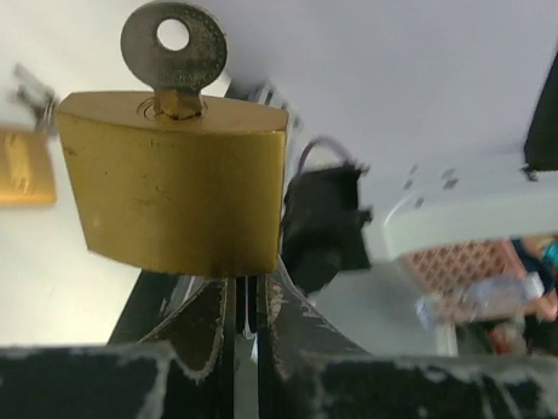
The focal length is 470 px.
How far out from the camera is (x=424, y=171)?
364mm

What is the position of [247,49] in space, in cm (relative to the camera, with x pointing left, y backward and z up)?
(4.3, -63.1, 21.7)

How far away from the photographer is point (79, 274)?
32.2 cm

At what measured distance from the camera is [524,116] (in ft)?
2.082

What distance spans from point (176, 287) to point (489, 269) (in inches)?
21.36

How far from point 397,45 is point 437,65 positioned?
0.059 meters

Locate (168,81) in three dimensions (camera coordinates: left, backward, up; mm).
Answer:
(22, -92, 25)

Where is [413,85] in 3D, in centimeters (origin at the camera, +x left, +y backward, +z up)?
(-17.8, -63.1, 16.5)

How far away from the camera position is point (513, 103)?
62.6cm

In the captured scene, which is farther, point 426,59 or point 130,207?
point 426,59

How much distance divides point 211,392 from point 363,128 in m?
0.653

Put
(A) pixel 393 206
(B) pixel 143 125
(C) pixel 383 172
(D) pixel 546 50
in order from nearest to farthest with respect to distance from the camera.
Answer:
(B) pixel 143 125 → (A) pixel 393 206 → (C) pixel 383 172 → (D) pixel 546 50

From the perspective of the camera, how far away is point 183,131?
0.089m

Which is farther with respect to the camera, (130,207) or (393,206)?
(393,206)

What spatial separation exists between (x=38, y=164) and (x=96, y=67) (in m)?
0.137

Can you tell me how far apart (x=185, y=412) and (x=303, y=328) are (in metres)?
0.039

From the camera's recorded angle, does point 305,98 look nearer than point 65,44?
No

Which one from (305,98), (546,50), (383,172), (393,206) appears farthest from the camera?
(305,98)

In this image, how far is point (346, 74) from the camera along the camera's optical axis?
63.6 cm

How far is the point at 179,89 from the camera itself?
0.092 m

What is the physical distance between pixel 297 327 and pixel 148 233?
4.0 centimetres

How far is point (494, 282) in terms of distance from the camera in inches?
29.69

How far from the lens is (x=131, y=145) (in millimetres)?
92
